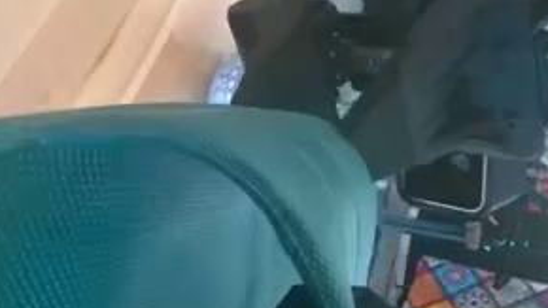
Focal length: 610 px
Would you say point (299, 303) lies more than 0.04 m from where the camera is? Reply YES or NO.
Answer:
YES
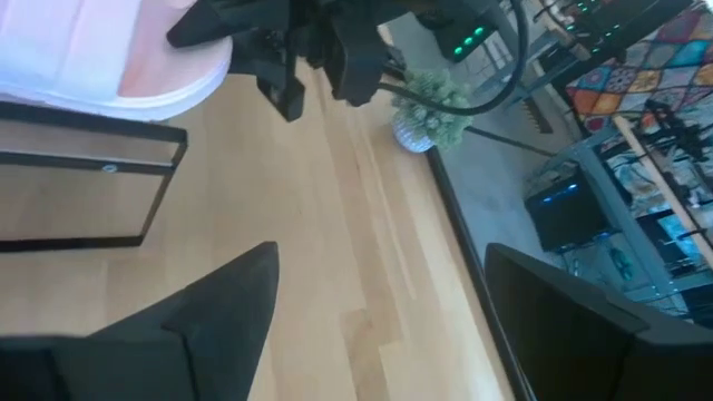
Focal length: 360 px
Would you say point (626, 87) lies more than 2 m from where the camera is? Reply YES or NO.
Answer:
YES
